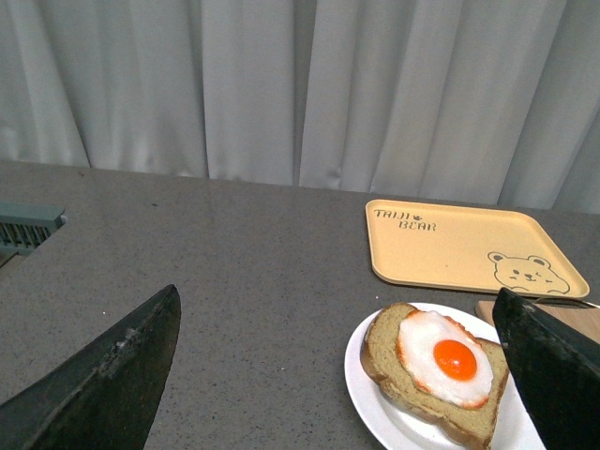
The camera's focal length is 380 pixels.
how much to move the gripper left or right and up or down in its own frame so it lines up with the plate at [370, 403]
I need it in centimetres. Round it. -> right 6 centimetres, down 25 centimetres
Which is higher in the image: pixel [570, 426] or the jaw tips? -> the jaw tips
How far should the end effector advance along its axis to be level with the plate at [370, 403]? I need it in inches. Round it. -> around 6 inches
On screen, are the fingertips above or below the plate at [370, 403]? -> above
